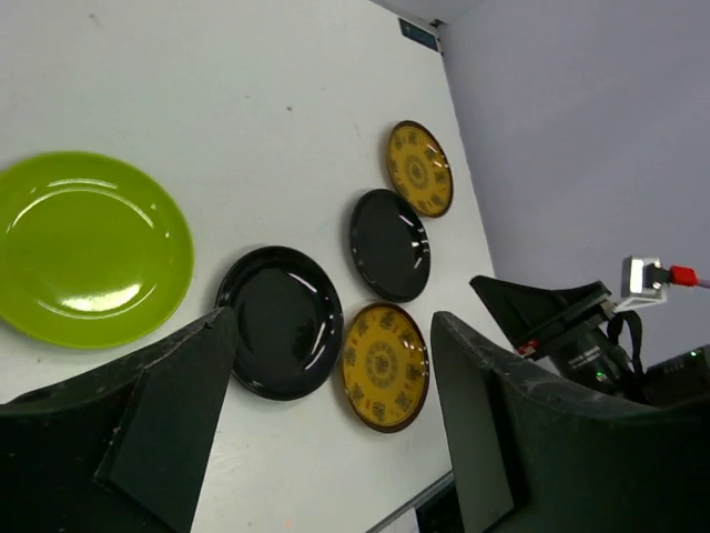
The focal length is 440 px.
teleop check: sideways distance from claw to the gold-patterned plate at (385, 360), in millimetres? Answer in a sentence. The side-to-side move that centers the gripper on the gold-patterned plate at (385, 360) is 51mm to the right.
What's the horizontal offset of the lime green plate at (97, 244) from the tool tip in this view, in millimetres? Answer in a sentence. The TCP must translate sideways to align with the lime green plate at (97, 244), by 189mm to the left.
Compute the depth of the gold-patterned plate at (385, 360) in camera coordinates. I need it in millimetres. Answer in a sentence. The estimated depth of the gold-patterned plate at (385, 360) from the camera is 528mm.
